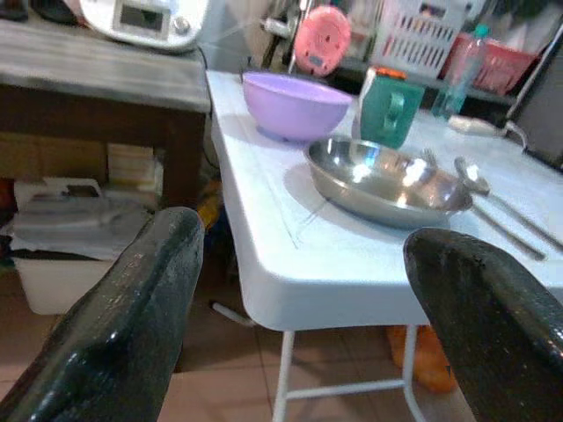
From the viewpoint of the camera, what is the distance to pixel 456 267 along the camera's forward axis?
79 millimetres

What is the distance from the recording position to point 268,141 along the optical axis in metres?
0.445

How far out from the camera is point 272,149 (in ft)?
1.378

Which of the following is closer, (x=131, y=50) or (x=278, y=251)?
(x=278, y=251)

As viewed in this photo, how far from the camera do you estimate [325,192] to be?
0.320m

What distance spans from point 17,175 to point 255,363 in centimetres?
83.8

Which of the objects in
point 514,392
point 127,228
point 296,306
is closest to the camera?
point 514,392

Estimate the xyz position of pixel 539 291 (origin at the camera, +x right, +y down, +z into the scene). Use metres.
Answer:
(0.047, 0.015, 0.066)

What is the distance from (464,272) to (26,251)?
1040 millimetres

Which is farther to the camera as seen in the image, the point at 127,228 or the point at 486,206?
the point at 127,228

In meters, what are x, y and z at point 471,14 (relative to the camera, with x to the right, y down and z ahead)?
(0.512, -0.537, 0.966)

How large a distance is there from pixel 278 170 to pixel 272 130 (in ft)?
0.328

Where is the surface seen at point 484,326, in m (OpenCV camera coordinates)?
(0.039, 0.023, 0.070)

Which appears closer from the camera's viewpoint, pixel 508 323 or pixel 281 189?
pixel 508 323

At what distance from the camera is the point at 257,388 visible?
0.920 metres

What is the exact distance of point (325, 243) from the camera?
259mm

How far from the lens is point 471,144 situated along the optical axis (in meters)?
0.735

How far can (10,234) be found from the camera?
86.0 cm

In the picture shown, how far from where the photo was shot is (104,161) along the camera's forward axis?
1034mm

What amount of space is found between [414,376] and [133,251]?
1.132m

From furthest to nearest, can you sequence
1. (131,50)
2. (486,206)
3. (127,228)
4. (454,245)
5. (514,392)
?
(127,228) → (131,50) → (486,206) → (454,245) → (514,392)

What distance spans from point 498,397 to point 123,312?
0.227ft

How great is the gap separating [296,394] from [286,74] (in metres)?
0.705
